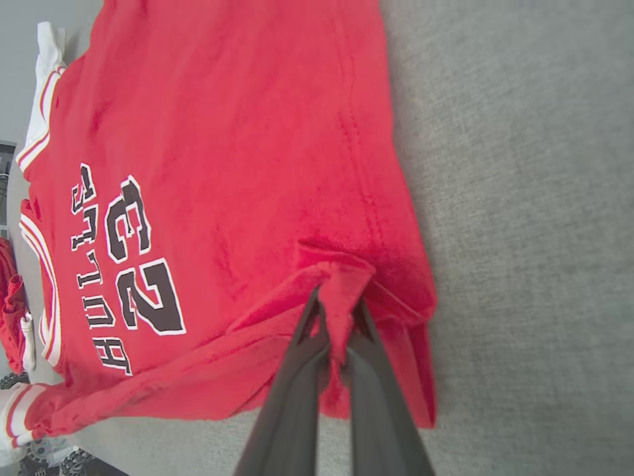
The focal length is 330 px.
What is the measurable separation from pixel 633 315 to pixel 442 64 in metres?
0.076

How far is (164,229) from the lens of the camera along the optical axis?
6.36 inches

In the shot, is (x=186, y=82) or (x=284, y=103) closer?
(x=284, y=103)

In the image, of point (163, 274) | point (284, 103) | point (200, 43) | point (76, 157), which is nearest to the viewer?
point (284, 103)

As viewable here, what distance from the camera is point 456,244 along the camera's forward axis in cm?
8.6

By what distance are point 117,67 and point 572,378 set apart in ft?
0.795

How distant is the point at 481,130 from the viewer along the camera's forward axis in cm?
8.2

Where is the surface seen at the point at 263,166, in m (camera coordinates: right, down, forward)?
(-0.020, -0.026, 0.123)

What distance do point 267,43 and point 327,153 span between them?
0.047m

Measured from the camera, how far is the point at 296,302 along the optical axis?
0.385 ft

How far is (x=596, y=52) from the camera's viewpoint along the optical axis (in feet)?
0.225

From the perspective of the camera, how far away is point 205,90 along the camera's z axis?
0.140m

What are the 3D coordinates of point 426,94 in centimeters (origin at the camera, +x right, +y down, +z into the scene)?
(3.0, -3.9, 9.0)

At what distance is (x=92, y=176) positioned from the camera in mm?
217

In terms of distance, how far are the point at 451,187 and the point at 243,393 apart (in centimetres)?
12.2

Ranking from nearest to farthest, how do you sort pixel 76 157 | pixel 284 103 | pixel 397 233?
pixel 397 233 < pixel 284 103 < pixel 76 157

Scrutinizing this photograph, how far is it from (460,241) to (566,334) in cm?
3.3

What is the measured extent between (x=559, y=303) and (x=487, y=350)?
21mm

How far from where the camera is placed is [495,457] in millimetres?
81

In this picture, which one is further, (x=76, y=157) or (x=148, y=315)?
(x=76, y=157)

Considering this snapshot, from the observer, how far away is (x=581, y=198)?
70 millimetres

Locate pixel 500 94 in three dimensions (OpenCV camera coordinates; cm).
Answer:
(4.5, -3.5, 8.0)
